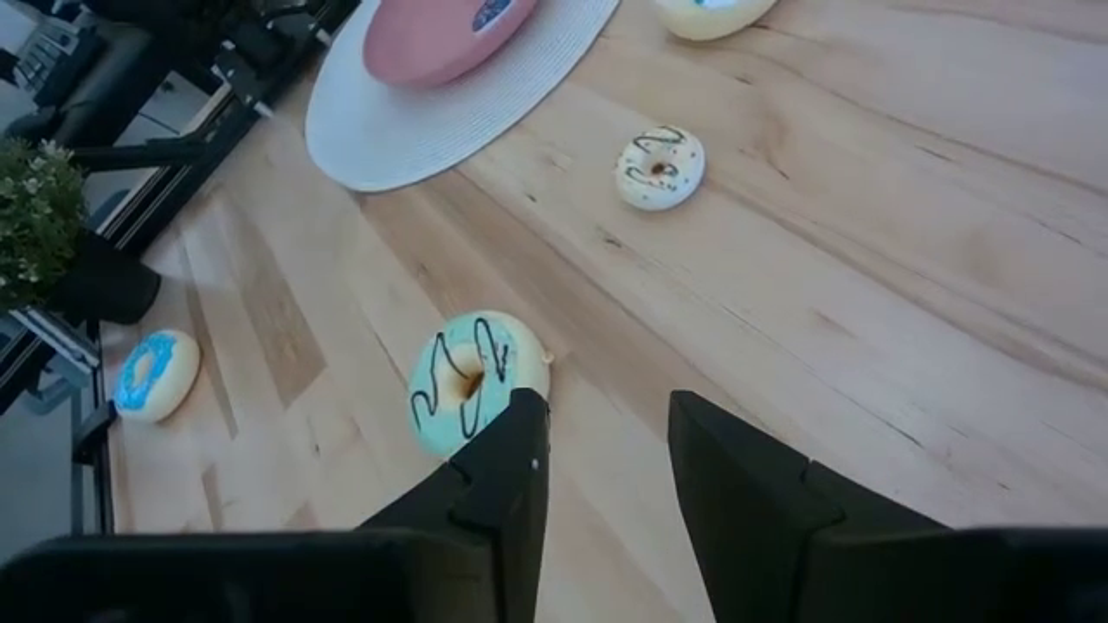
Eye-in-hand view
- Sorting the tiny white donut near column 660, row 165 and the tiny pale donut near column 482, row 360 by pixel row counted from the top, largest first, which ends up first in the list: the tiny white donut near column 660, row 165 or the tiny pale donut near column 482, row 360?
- The tiny pale donut
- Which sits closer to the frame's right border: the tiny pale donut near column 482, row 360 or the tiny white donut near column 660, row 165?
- The tiny white donut
